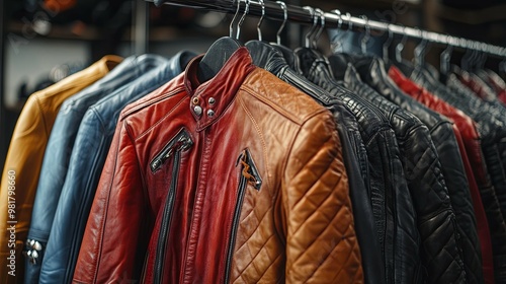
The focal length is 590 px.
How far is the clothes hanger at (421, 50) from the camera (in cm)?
146.6
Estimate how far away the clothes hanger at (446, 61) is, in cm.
161.1
